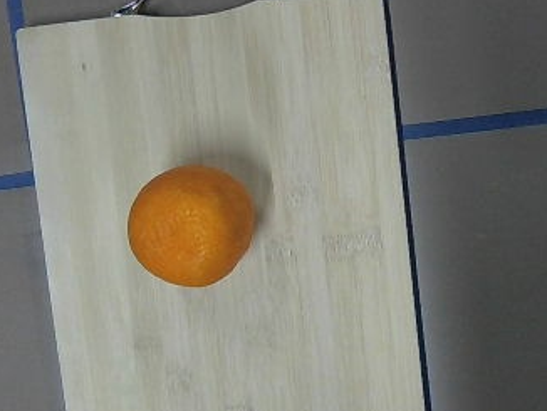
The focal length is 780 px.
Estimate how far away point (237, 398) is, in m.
0.524
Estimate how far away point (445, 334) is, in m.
0.521
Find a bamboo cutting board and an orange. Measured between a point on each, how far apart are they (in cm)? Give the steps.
Bamboo cutting board: at (281, 369), depth ≈ 52.1 cm
Orange: at (192, 217), depth ≈ 44.3 cm
Difference across the image ≈ 11.6 cm
Depth difference = 52.1 − 44.3 = 7.8 cm
Distance = √(difference across the image² + depth difference²) = √(11.6² + 7.8²) = 14.0 cm
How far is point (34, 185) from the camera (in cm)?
52.9
